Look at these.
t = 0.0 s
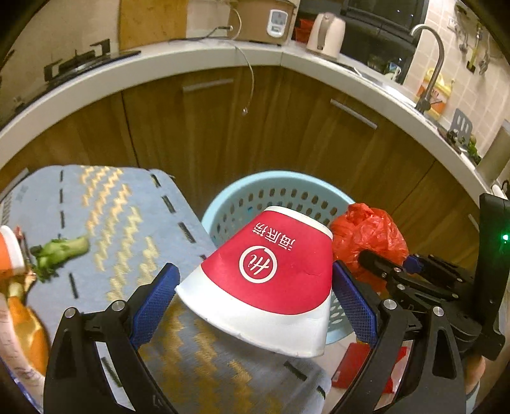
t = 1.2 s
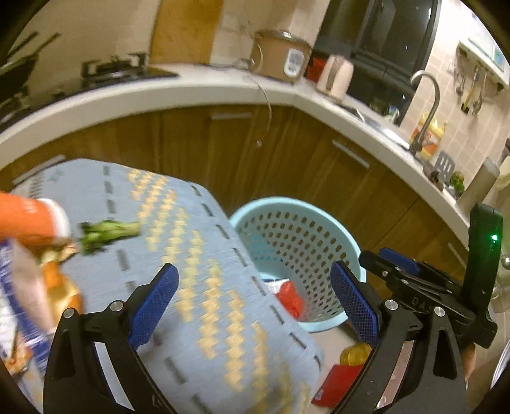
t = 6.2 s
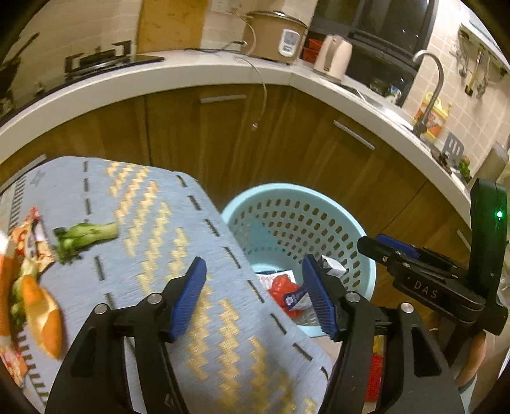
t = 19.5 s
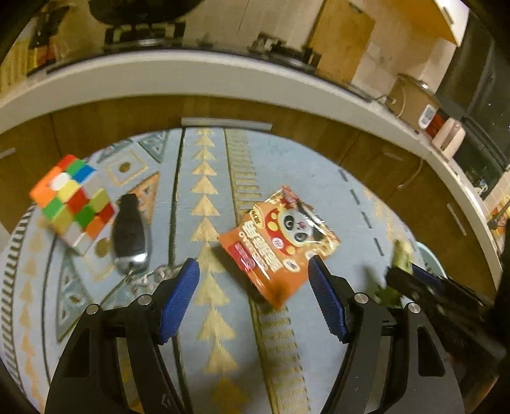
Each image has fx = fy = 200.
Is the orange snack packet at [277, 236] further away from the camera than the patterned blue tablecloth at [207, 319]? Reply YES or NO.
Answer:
YES.
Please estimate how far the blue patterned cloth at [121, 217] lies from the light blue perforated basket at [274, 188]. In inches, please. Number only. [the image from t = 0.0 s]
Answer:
9.8
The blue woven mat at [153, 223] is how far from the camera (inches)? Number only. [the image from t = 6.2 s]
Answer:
7.1
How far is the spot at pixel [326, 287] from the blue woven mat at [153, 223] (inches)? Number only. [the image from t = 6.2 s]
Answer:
6.6
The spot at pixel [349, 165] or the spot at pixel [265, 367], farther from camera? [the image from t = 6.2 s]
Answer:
spot at pixel [349, 165]
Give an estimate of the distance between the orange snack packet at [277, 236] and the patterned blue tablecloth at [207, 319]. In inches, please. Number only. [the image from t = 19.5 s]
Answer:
3.5
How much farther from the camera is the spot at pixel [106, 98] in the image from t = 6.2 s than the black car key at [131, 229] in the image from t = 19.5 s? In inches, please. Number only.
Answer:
3.5
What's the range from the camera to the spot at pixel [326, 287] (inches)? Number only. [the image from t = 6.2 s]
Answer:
3.5
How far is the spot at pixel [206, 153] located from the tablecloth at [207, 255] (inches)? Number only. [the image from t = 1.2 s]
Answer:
15.7
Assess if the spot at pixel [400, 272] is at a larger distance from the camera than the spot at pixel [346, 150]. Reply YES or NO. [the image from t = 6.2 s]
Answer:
NO.
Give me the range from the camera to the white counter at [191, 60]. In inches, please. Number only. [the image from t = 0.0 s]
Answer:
11.6
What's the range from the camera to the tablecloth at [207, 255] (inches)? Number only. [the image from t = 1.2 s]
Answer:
8.1
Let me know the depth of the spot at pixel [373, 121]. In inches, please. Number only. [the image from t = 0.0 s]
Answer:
15.4
